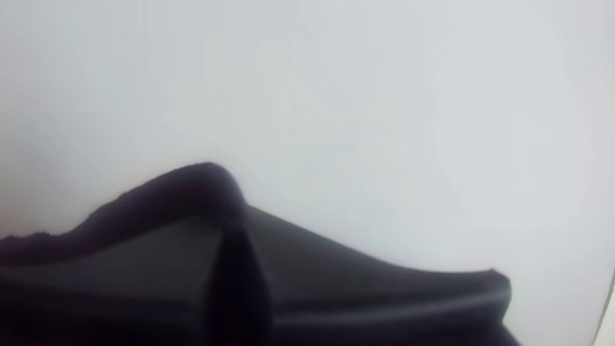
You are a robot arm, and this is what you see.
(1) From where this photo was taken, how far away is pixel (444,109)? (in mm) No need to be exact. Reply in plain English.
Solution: 486 millimeters.
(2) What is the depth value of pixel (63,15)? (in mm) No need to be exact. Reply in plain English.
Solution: The depth is 400 millimeters.
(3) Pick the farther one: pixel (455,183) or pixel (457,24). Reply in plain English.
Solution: Looks like pixel (455,183).
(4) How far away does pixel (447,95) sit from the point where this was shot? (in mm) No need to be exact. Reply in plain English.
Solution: Depth: 480 millimeters.
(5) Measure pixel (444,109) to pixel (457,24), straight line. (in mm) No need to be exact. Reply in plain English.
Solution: Roughly 109 millimeters.
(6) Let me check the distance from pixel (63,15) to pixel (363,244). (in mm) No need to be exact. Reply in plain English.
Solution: 505 millimeters or so.
